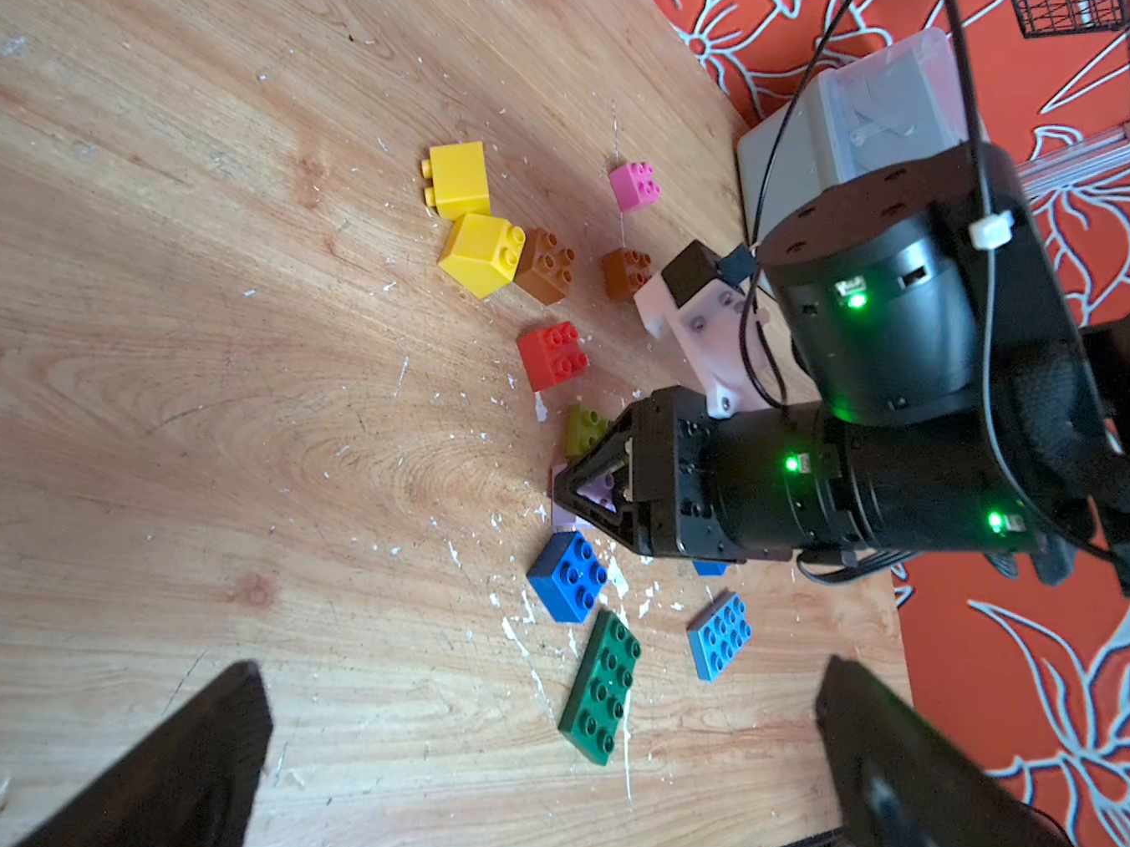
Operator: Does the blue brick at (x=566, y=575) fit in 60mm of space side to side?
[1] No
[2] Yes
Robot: 2
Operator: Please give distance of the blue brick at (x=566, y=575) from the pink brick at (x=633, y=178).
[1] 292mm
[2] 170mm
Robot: 1
